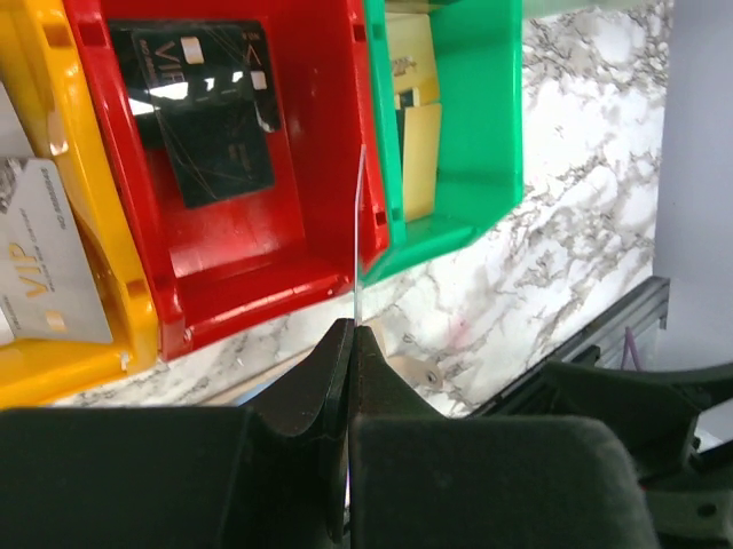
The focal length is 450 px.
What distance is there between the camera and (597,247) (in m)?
0.55

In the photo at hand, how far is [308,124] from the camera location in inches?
9.86

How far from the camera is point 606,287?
0.59m

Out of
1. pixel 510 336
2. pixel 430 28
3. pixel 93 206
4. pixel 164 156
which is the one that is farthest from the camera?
pixel 510 336

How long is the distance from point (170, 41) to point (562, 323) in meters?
0.50

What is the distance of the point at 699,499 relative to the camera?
18.8 cm

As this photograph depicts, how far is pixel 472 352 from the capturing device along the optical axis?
44.6 cm

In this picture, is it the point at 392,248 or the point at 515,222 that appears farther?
the point at 515,222

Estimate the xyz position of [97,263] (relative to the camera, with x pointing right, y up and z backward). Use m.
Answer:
(-0.119, 0.007, -0.195)

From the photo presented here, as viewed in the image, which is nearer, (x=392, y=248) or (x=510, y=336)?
(x=392, y=248)

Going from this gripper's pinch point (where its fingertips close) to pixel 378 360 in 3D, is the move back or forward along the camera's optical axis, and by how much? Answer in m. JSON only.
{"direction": "back", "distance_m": 0.041}

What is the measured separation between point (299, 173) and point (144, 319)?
0.13 meters

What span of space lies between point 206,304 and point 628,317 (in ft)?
2.05

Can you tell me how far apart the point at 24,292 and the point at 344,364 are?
0.583 feet

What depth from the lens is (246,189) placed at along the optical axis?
252 mm

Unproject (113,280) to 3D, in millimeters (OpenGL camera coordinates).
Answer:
(-102, 0, -178)

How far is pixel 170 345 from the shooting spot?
20.9 centimetres

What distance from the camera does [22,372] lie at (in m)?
0.20

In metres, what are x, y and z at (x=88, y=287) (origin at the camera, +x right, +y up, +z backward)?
(-0.124, -0.003, -0.196)

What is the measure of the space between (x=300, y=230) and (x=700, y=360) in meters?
0.73

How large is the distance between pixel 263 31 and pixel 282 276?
135mm

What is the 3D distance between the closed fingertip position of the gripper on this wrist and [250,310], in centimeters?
10.7

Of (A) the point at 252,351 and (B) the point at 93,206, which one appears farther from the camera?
(A) the point at 252,351

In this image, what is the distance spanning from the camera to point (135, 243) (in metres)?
0.17

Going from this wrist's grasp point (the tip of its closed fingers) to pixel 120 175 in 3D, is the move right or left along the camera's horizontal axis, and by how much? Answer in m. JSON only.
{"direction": "left", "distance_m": 0.085}

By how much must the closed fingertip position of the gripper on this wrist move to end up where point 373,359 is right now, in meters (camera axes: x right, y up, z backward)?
(0.007, -0.001, 0.040)

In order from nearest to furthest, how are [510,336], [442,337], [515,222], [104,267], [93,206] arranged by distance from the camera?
[93,206], [104,267], [442,337], [515,222], [510,336]
